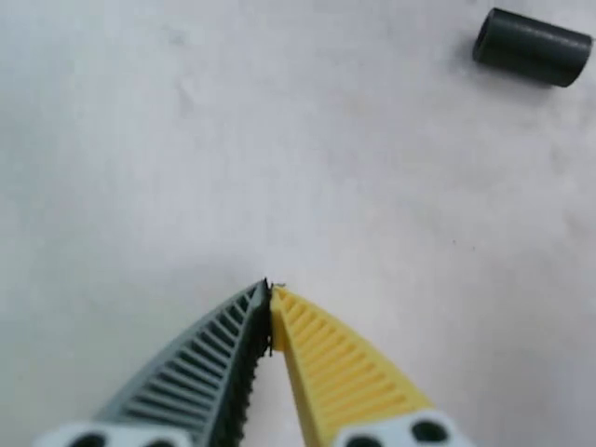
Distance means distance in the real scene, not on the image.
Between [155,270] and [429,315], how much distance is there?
96 millimetres

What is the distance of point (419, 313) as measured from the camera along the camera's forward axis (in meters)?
0.143

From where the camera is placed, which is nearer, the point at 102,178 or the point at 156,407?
the point at 156,407

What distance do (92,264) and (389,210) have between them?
107mm

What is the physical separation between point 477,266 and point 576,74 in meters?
0.074

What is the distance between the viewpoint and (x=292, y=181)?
15.3 centimetres

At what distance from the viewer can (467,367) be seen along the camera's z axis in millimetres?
139

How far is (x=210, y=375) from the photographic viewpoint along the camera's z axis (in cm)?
9.2

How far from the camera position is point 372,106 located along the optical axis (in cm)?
15.7

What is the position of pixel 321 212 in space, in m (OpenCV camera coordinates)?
(0.008, -0.005, 0.151)

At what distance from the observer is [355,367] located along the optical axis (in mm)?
94

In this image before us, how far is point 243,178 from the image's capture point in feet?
0.504

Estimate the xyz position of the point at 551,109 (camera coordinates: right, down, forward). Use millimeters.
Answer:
(92, -43, 155)

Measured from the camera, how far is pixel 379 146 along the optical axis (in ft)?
0.507

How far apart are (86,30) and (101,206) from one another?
0.073 m

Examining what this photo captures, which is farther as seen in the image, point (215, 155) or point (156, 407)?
point (215, 155)

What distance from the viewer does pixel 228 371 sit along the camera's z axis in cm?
9.1

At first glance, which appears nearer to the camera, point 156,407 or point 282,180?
point 156,407

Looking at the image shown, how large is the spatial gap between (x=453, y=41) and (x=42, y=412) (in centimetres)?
19.8

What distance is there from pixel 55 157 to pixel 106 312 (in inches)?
2.41

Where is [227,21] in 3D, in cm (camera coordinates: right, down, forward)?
(-2.8, -8.0, 16.6)
